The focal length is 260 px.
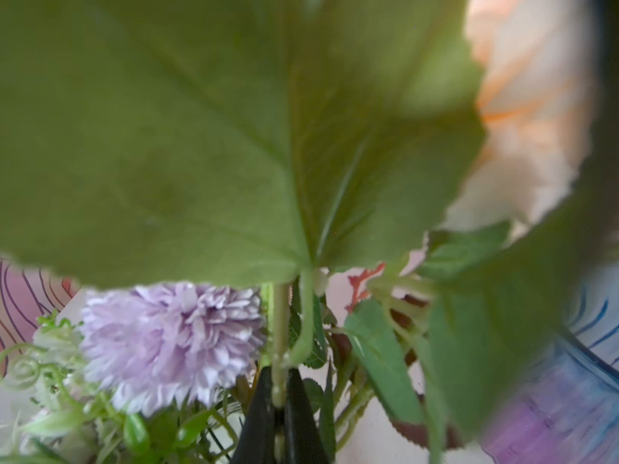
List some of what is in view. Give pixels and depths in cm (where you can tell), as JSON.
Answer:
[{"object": "broad leaf", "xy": [185, 132]}, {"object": "pale green stem", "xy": [280, 329], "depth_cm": 7.9}, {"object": "lilac pompom", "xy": [171, 345]}]

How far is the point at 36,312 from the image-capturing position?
551mm

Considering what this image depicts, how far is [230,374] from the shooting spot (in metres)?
0.09

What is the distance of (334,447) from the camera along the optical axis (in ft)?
0.40

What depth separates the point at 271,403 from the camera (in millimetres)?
69

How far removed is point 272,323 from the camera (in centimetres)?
7.9

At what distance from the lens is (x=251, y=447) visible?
0.06 m

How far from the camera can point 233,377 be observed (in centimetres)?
9.2

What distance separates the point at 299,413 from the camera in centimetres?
6.9
